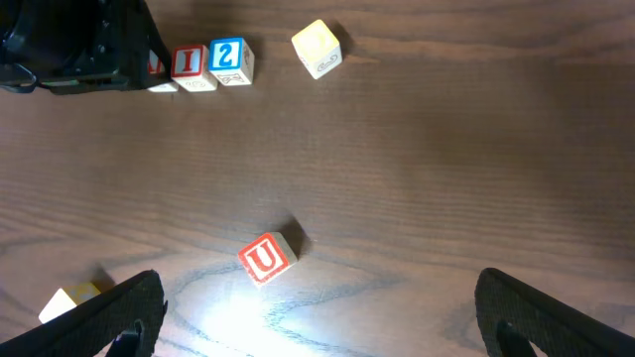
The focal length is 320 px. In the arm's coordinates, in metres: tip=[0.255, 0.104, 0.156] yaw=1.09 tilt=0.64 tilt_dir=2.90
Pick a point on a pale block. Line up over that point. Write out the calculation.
Pale block: at (268, 257)
Going straight down, the gripper lands at: (351, 260)
Offset right in the image ~ -0.060 m
Offset up in the image ~ 0.003 m
Image right, in the arm's axes = (cos(yaw), sin(yaw)) = (cos(1.09), sin(1.09)) = (0.462, 0.887)
Image up, in the arm's axes = (-sin(yaw), cos(yaw)) = (-0.887, 0.462)
Move = offset right * image right + offset up * image up = -0.060 * (0.462, 0.887) + 0.003 * (-0.887, 0.462) = (-0.030, -0.052) m
Goal = tip + move = (0.255, 0.104) + (-0.030, -0.052) = (0.225, 0.052) m
Distance to move = sqrt((-0.030)**2 + (-0.052)**2) = 0.060 m
Lined up before moving (within 0.02 m)? 0.060 >= 0.02, so no
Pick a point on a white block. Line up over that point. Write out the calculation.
White block: at (192, 77)
Going straight down, the gripper lands at: (351, 260)
Offset right in the image ~ -0.131 m
Offset up in the image ~ 0.152 m
Image right, in the arm's axes = (cos(yaw), sin(yaw)) = (cos(1.09), sin(1.09)) = (0.462, 0.887)
Image up, in the arm's axes = (-sin(yaw), cos(yaw)) = (-0.887, 0.462)
Move = offset right * image right + offset up * image up = -0.131 * (0.462, 0.887) + 0.152 * (-0.887, 0.462) = (-0.195, -0.046) m
Goal = tip + move = (0.255, 0.104) + (-0.195, -0.046) = (0.060, 0.058) m
Distance to move = sqrt((-0.195)**2 + (-0.046)**2) = 0.200 m
Lined up before moving (within 0.02 m)? 0.200 >= 0.02, so no
